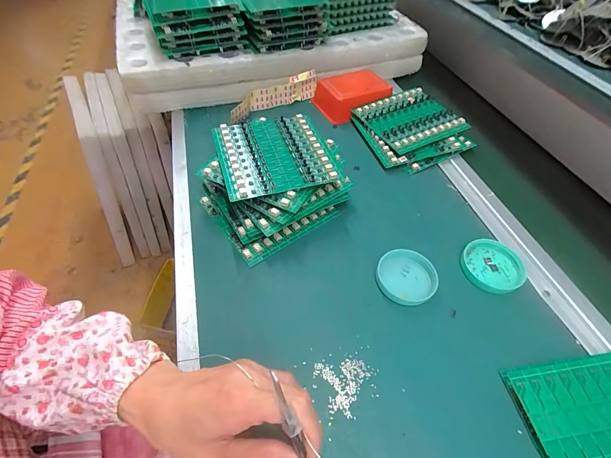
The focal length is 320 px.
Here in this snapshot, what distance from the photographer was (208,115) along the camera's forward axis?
54.0cm

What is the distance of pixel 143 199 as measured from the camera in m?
1.035

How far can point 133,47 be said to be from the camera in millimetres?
540

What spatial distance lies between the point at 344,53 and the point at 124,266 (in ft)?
3.613

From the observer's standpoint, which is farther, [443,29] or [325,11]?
[443,29]

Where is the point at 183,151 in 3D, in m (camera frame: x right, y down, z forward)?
(-0.184, -0.118, 0.477)

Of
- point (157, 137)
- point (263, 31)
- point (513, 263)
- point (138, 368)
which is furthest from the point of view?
point (157, 137)

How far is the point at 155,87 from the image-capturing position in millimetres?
511

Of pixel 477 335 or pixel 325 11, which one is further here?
pixel 325 11

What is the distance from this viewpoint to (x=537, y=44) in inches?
31.80

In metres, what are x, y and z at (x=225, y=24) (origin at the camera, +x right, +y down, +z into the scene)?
(-0.129, -0.329, 0.508)

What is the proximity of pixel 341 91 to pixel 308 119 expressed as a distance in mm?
121

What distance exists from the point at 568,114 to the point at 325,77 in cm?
41.1

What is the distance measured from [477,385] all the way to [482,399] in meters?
0.011

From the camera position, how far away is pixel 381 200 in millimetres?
435

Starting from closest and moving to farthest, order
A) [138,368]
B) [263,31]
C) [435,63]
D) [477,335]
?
[138,368] < [477,335] < [263,31] < [435,63]

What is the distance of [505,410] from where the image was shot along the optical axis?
0.278m

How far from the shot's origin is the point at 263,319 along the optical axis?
1.019ft

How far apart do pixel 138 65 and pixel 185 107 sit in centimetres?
8.7

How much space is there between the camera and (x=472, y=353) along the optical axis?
1.015ft

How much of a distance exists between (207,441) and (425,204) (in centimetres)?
36.5

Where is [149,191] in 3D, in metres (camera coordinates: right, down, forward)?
(-0.503, -0.121, 1.019)

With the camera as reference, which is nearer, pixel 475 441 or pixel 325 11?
pixel 475 441
